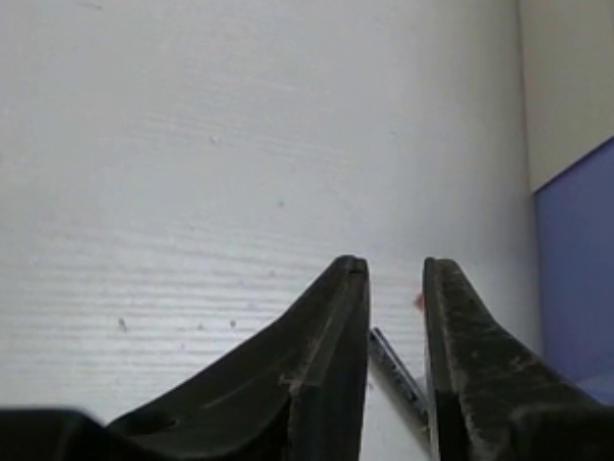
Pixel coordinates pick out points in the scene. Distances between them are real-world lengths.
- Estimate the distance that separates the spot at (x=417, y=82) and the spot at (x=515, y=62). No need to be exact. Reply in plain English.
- Approximately 0.08 m.
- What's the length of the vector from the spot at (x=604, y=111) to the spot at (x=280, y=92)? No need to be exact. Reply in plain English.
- 0.16 m or so.
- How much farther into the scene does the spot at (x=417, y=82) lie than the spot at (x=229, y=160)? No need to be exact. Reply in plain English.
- The spot at (x=417, y=82) sits 0.06 m further back.
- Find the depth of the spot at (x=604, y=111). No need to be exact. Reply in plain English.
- The camera is 0.38 m from the spot at (x=604, y=111).
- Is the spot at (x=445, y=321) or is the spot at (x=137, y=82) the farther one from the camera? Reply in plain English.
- Probably the spot at (x=137, y=82).
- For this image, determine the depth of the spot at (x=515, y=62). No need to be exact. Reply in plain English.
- The camera is 0.47 m from the spot at (x=515, y=62).
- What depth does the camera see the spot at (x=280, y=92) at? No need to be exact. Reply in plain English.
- Close to 0.39 m.
